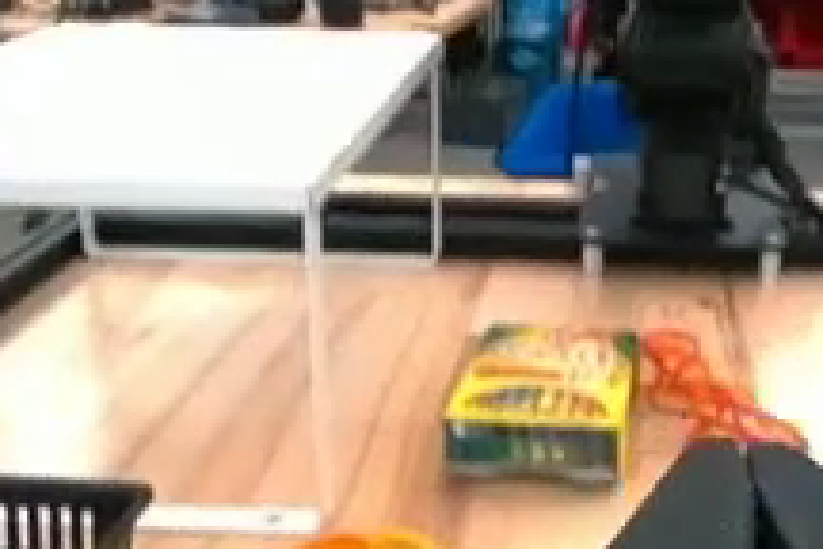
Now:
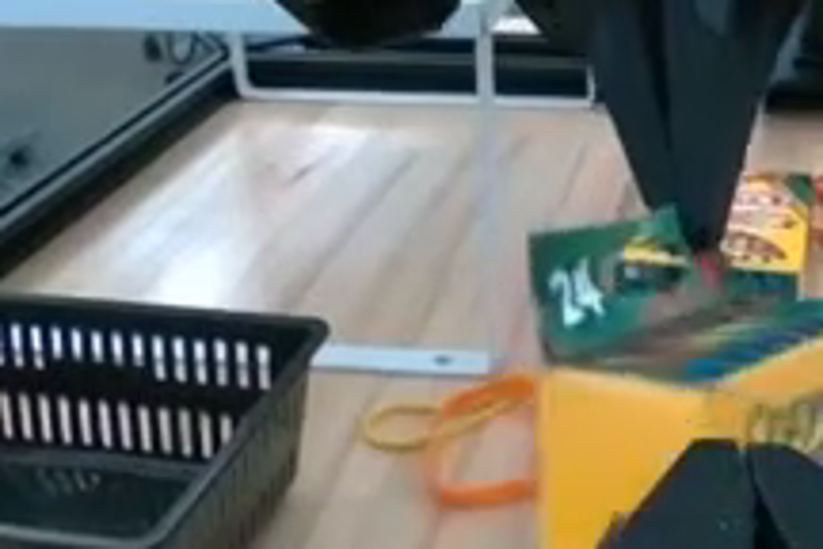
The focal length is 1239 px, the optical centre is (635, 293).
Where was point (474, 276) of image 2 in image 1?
[308, 436]
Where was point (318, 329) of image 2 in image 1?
[143, 493]
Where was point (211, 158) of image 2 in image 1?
[53, 318]
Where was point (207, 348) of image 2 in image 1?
[31, 514]
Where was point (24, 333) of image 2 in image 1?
out of view
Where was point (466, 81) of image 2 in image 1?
[314, 240]
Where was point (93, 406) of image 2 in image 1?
out of view
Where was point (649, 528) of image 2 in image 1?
on the gripper
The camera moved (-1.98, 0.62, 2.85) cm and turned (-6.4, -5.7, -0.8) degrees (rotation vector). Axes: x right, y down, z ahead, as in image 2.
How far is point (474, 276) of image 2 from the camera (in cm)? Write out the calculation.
In image 1: (308, 436)
Lens distortion: small
Corrected for the turn = (308, 436) rotated by (6.4, 5.7, 0.8) degrees = (438, 292)
Disparity in x = 438 - 474 = -36 px
Pixels from centre = 438 - 635 = -197 px
Depth = (focal length · move right - pixels from centre · move ahead) / disparity = (1239 · (-1.98) - (-197) · 2.85) / (-36) = (-2453.22 - (-561.45)) / (-36) = -1891.77 / (-36) = 52.5 cm
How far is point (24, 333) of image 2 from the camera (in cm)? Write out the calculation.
In image 1: out of view, so can't triangulate
Depth by eye ≈ 38.6 cm
